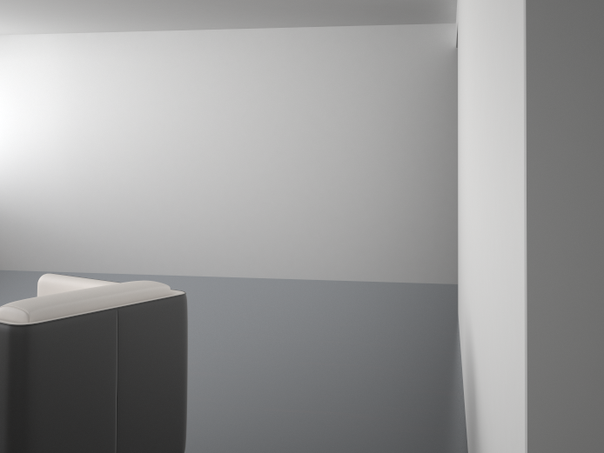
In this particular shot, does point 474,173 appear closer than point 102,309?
Yes

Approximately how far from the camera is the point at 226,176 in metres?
7.72

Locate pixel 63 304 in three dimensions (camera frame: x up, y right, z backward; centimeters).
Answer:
(-25, -78, -256)

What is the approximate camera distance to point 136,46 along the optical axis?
7.79 meters

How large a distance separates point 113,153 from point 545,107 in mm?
7480

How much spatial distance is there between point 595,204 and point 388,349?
414 cm

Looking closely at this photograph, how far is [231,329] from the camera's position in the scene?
540 cm

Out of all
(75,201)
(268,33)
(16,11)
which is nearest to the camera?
(16,11)

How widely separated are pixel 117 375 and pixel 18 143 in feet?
19.9

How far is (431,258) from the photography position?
7407 millimetres

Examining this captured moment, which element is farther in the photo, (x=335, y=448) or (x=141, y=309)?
(x=335, y=448)

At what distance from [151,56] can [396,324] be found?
3968 mm

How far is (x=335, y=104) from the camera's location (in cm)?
746

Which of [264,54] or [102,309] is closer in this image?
[102,309]

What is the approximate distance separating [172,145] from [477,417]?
238 inches

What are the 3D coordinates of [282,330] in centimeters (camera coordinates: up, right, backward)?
(-71, -13, -537)

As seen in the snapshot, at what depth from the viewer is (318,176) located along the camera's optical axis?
7544 mm

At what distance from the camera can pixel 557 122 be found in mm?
804

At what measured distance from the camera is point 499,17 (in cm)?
118

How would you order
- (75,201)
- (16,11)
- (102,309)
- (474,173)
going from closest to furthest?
(474,173)
(102,309)
(16,11)
(75,201)

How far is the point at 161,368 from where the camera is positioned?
9.40ft

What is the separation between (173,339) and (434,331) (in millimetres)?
2824

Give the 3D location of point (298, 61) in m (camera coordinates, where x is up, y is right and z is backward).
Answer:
(1.64, -0.04, -7.49)
